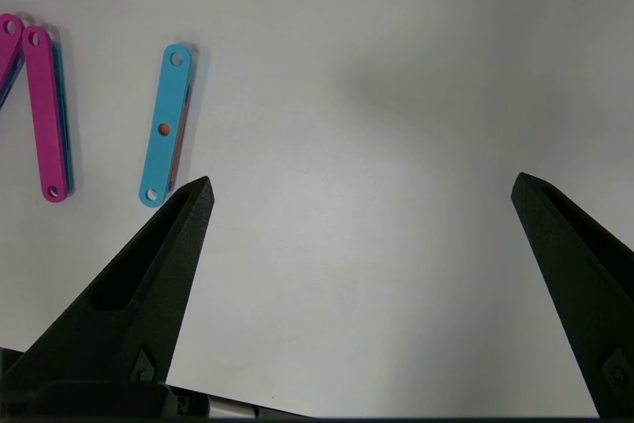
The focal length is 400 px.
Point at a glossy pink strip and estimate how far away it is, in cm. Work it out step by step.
Position in the image: (37, 44)
Edge pixels: (34, 26), (57, 201)
Size in the image = sqrt((57 - 34)**2 + (201 - 26)**2) = 177 px
Physical size ~ 12.8 cm
Distance = focal length * physical size / size in the image = 400 * 12.8 / 177 = 28.9 cm
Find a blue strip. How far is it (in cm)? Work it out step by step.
Position in the image: (174, 73)
Edge pixels: (152, 207), (180, 45)
Size in the image = sqrt((180 - 152)**2 + (207 - 45)**2) = 164 px
Physical size ~ 11.8 cm
Distance = focal length * physical size / size in the image = 400 * 11.8 / 164 = 28.8 cm
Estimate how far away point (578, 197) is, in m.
0.28
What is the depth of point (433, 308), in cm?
30.6
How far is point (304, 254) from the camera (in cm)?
30.9
